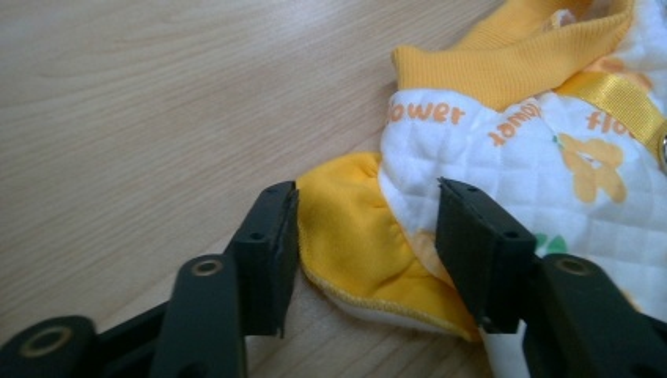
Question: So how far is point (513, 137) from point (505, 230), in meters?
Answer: 0.050

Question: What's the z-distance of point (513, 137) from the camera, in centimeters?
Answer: 10.6

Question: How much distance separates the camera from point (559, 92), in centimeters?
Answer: 12.9

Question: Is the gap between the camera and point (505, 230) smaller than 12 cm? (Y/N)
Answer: Y

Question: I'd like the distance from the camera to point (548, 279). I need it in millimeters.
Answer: 62

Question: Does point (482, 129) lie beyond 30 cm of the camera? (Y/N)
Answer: N

